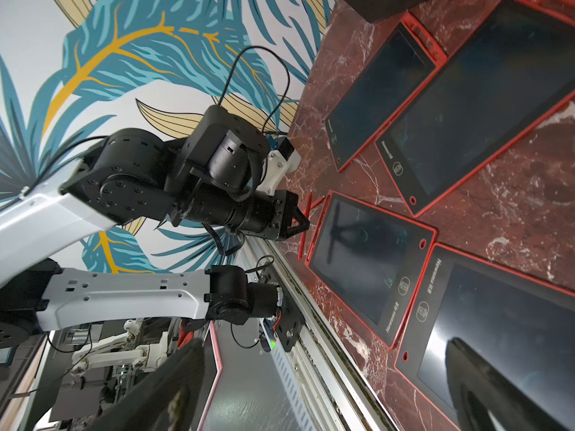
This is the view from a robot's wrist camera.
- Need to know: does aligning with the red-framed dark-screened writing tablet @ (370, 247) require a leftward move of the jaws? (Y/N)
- N.
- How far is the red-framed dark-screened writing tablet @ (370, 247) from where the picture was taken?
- 0.346 metres.
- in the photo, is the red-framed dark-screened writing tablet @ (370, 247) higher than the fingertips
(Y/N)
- Y.
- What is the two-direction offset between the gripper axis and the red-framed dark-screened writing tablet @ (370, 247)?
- Right 0.066 metres and down 0.109 metres.
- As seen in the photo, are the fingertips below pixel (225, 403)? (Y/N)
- N.
